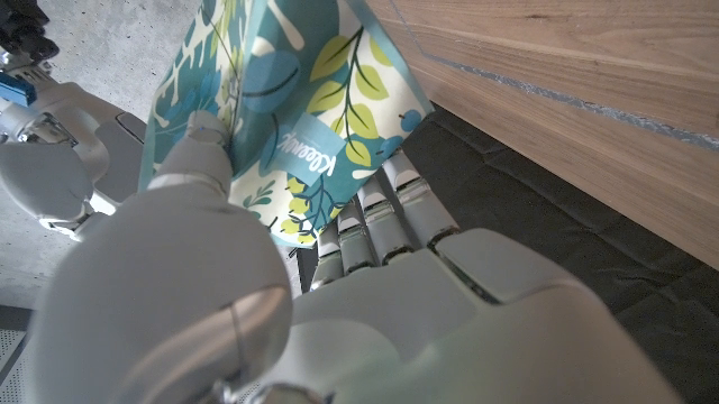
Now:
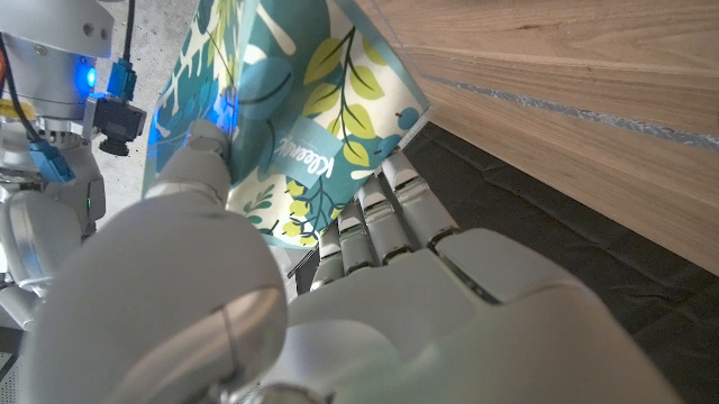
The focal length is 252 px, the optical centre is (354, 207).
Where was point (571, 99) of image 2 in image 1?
[575, 90]
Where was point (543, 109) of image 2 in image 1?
[547, 97]
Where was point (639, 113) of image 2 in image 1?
[641, 109]
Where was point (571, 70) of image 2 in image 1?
[577, 62]
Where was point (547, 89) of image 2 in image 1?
[552, 79]
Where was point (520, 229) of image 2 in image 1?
[518, 213]
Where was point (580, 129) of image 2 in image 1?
[582, 120]
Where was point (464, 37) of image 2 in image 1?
[470, 20]
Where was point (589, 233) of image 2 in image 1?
[583, 219]
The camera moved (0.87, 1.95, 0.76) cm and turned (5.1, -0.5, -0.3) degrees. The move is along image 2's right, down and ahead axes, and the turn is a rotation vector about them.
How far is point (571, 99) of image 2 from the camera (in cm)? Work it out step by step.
In image 1: (575, 90)
Lens distortion: small, but non-square pixels can throw off triangulation
Depth by eye ≈ 31.2 cm
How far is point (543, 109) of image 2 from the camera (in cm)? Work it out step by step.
In image 1: (547, 97)
Lens distortion: small, but non-square pixels can throw off triangulation
Depth by eye ≈ 37.1 cm
